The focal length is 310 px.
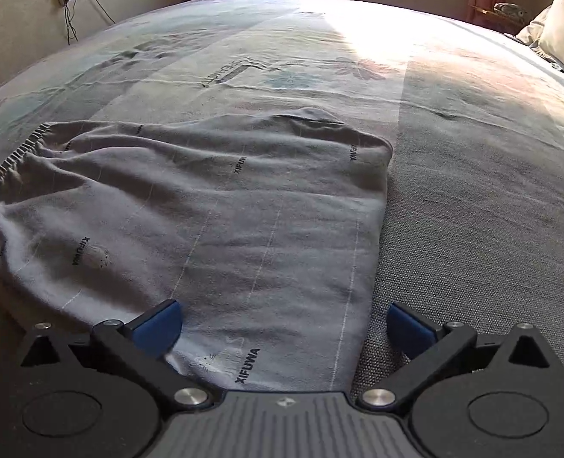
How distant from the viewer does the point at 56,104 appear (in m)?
0.39

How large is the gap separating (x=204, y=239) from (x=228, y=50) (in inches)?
16.89

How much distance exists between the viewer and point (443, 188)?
211 millimetres

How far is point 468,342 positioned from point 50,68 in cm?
101.6

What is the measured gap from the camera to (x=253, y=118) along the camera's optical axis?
0.25 meters

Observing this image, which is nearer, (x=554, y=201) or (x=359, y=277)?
(x=359, y=277)

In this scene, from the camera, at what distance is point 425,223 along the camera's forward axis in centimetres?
18.9

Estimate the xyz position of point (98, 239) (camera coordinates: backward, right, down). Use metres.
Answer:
(-0.166, -0.109, 0.006)

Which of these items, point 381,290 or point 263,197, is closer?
point 381,290

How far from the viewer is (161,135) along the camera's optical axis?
0.24 meters

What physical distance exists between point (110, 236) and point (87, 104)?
31.2cm

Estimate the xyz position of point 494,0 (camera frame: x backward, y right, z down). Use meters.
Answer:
(-1.400, 1.462, -1.591)

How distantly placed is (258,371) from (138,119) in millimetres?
293

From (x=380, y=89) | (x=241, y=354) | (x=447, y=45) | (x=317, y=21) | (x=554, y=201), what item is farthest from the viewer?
(x=317, y=21)

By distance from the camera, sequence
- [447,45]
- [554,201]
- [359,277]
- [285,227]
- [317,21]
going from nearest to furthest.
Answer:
[359,277]
[285,227]
[554,201]
[447,45]
[317,21]

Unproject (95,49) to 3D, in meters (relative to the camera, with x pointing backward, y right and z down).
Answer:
(-0.667, -0.516, -0.497)

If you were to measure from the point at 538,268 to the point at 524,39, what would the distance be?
4.918 ft

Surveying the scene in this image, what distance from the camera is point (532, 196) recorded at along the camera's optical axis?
0.677 ft

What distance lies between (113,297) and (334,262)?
118mm

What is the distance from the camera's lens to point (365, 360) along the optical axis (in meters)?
0.13

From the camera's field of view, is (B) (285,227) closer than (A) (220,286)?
No

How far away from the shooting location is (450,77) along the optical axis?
15.24 inches

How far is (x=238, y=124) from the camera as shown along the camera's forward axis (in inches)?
9.58
